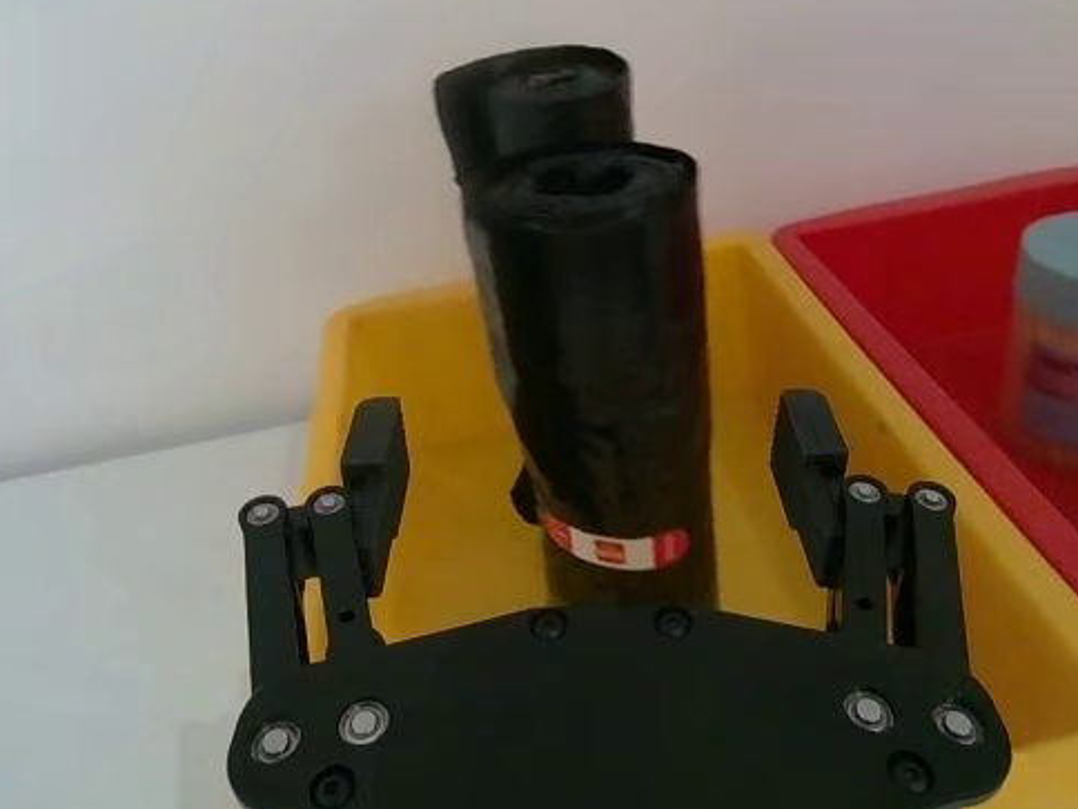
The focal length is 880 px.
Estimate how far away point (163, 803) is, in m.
0.27
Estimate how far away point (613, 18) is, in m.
0.36
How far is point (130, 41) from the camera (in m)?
0.34
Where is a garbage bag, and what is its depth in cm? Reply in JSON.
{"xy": [602, 330], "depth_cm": 18.1}
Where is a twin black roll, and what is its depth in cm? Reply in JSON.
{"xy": [542, 105], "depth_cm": 21.3}
